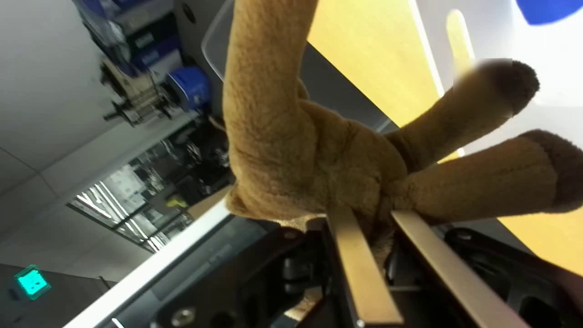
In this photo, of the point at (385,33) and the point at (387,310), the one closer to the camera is the point at (387,310).
